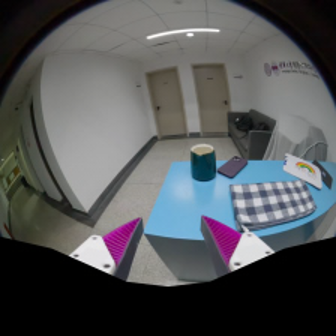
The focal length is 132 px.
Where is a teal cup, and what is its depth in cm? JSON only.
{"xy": [201, 161], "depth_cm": 46.2}
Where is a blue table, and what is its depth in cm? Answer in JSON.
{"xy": [188, 203], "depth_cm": 42.2}
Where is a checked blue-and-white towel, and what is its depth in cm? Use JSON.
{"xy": [272, 203], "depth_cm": 30.7}
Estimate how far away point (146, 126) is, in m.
3.597
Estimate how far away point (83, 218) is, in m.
1.518
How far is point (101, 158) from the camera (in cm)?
193.1
